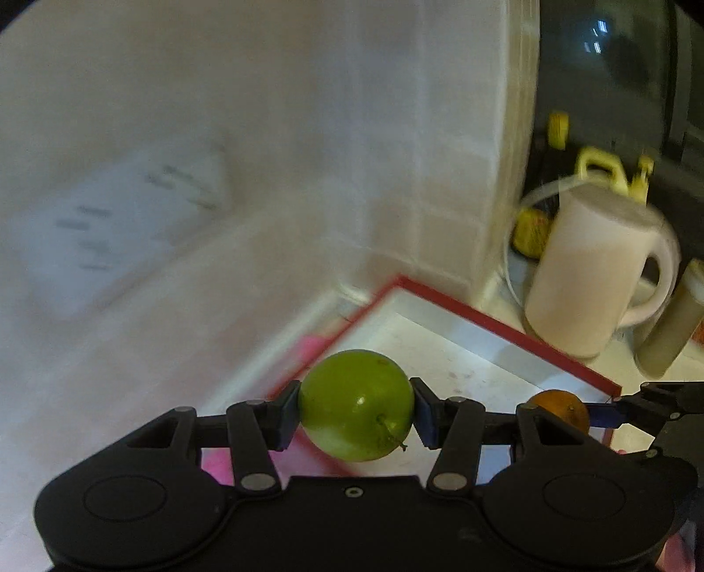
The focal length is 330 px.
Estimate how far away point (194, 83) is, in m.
0.18
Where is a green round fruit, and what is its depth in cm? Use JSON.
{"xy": [355, 400], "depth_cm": 11.1}
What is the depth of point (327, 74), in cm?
28.7
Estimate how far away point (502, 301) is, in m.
0.51
